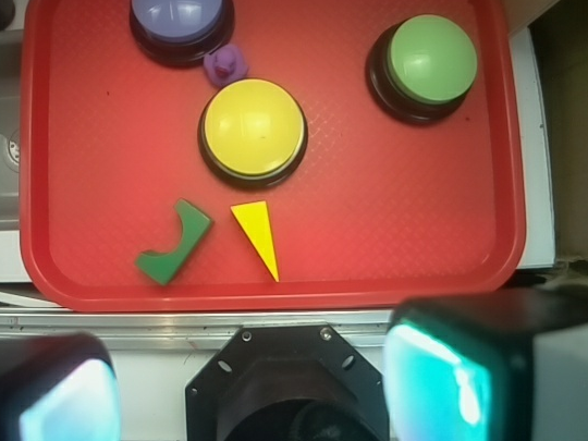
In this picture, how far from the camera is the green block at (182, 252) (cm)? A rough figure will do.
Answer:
26
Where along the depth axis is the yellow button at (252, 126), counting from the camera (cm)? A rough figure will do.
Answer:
26
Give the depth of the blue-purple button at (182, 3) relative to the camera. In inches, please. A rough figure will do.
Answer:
10
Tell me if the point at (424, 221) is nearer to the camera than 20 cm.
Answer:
no
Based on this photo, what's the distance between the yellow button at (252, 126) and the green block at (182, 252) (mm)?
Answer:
104
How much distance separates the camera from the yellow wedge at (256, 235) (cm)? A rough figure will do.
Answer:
26
